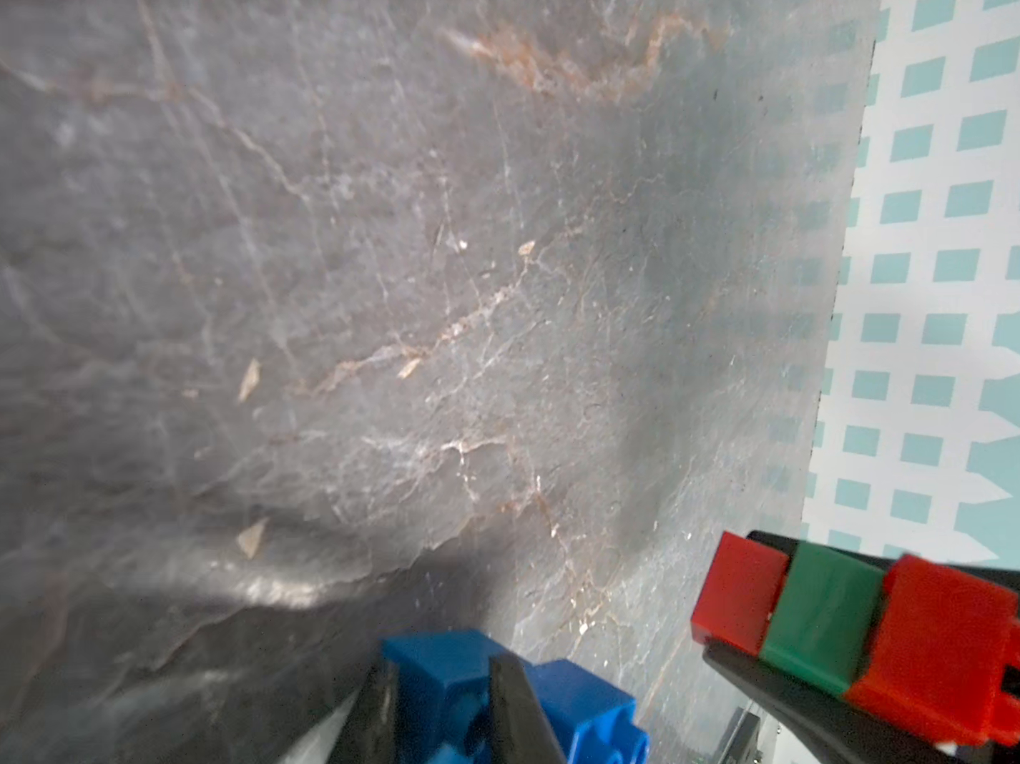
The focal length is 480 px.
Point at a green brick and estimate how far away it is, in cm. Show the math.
Pixel: (822, 617)
Opposite edges: (802, 679), (845, 556)
Span in the image = √((845 − 802)² + (679 − 556)²) = 130 px
Actual span ≈ 3.4 cm
Distance = focal length × actual span ÷ span in the image = 480 × 3.4 ÷ 130 = 12.6 cm
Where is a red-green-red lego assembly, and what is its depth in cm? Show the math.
Pixel: (932, 650)
Opposite edges: (846, 702), (902, 557)
Span in the image = √((902 − 846)² + (702 − 557)²) = 155 px
Actual span ≈ 3.9 cm
Distance = focal length × actual span ÷ span in the image = 480 × 3.9 ÷ 155 = 12.1 cm
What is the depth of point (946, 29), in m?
0.487
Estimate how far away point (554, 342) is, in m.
0.137
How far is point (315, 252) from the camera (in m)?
0.081
